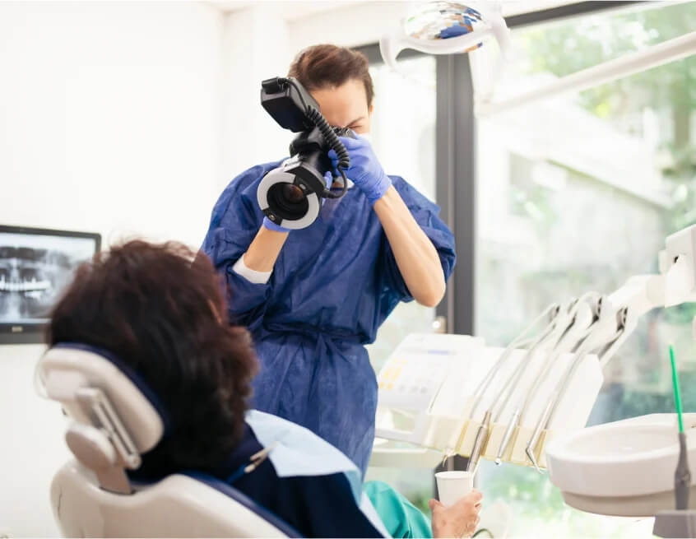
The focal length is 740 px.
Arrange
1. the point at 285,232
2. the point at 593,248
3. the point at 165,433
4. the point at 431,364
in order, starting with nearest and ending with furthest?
the point at 165,433 < the point at 285,232 < the point at 431,364 < the point at 593,248

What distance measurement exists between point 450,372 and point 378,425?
48 centimetres

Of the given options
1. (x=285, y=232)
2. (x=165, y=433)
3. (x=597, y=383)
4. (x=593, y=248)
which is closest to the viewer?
(x=165, y=433)

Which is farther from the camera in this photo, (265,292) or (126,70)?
(126,70)

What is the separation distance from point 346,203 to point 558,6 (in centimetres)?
196

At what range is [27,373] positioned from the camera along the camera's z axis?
110 inches

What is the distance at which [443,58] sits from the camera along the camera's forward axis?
333cm

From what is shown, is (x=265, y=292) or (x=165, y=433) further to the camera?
(x=265, y=292)

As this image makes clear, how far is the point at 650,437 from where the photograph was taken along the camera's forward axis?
3.63ft

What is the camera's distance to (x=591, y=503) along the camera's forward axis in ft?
3.22

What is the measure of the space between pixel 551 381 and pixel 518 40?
78.5 inches

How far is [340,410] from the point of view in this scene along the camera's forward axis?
1474 mm

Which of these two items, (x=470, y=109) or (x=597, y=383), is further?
(x=470, y=109)

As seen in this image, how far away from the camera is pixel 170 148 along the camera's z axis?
11.0 feet

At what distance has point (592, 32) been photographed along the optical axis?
10.0ft

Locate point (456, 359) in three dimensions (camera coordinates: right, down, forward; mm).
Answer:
(296, 246, 2029)

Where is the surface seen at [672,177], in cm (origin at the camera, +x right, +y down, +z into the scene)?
(126, -36, 287)

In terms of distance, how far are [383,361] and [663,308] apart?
4.15 ft

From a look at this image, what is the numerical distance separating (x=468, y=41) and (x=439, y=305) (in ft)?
6.26

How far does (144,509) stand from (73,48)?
262cm

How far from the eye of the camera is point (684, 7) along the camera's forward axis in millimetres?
2871

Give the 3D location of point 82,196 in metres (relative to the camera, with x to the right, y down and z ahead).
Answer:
(-1.07, -0.29, 2.98)

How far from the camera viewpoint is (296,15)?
3617mm
